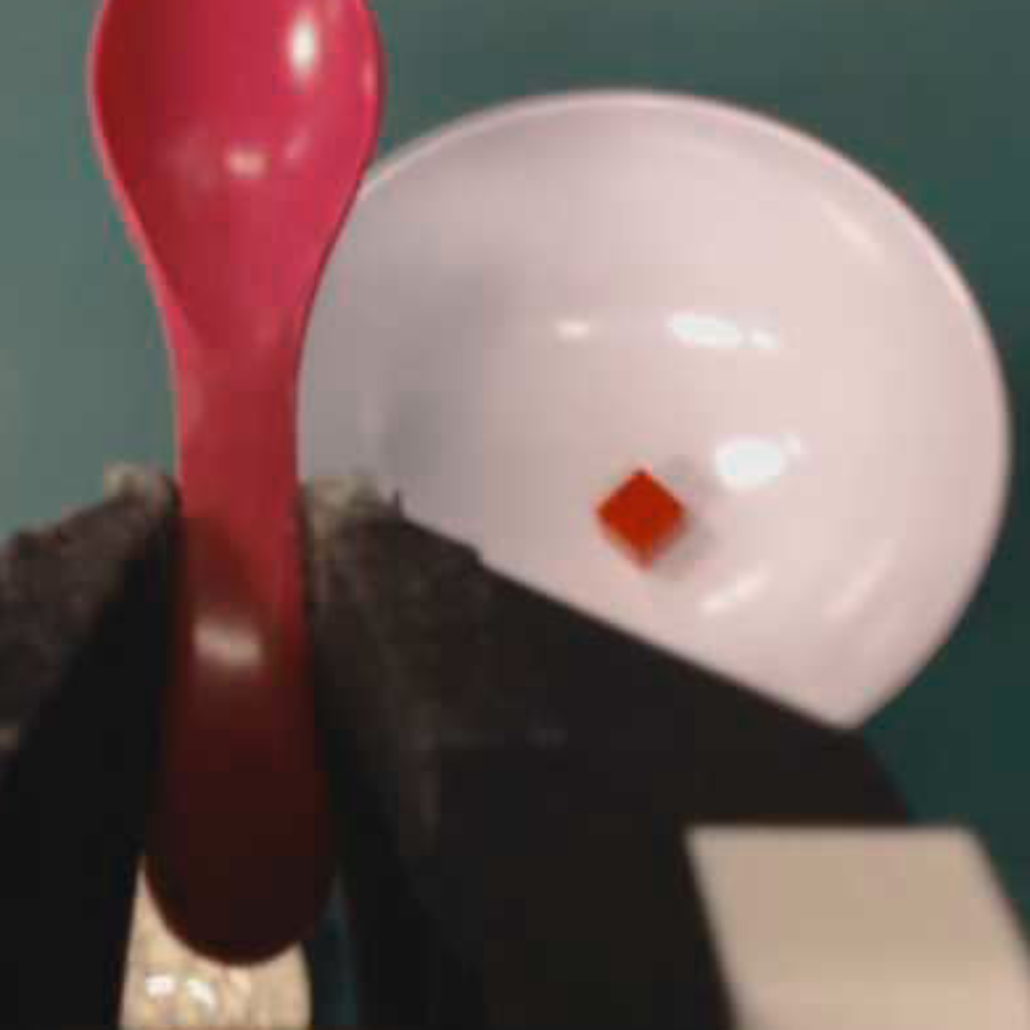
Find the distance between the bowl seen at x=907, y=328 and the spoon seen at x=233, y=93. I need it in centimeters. About 22.9 cm.
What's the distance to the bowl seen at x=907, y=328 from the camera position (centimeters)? About 35.2 cm.
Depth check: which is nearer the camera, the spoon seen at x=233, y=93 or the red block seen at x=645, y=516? The spoon.
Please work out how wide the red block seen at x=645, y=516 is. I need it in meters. About 0.018 m.
